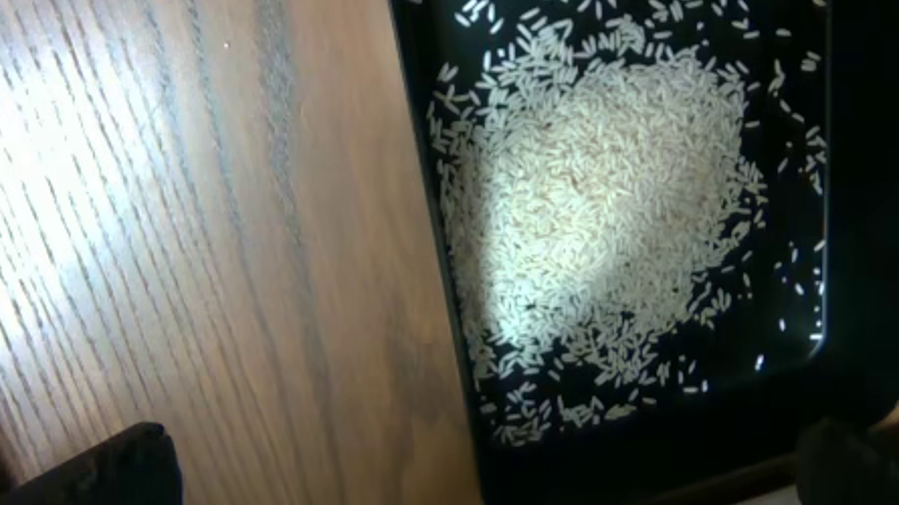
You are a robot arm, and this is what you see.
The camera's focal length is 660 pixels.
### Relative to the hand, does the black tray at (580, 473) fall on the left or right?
right

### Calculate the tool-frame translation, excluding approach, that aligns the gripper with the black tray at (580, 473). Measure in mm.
right 42, down 151

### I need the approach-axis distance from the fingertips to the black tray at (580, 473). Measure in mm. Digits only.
137

